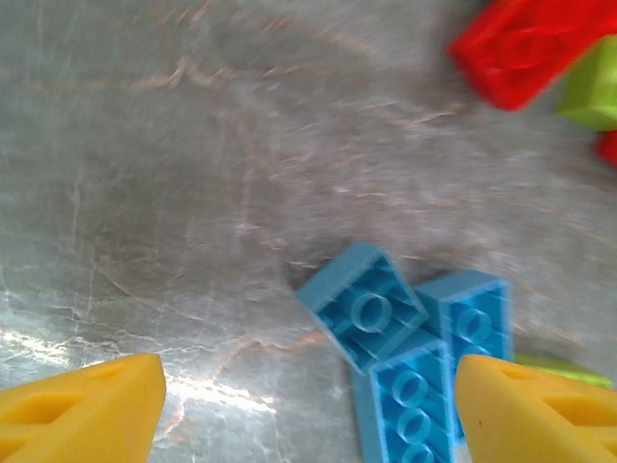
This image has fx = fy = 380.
Would the robot find the blue brick at (369, 311) narrow enough for its fingers, which open to 60 mm? True or false?
Answer: True.
What should the robot do to move the green lego at (590, 95) to where the red lego at (607, 145) is? Give the distances along the camera's left/right, up/down and forward/back. Report lengths in mm.
Answer: Right 25 mm, down 16 mm, forward 21 mm.
As the image shows it, is the green lego at (590, 95) left or right of the blue brick at (369, 311)?
Answer: Right.
Down or up: in the picture, where is the green lego at (590, 95) compared with the blue brick at (369, 311)?
Answer: Up.
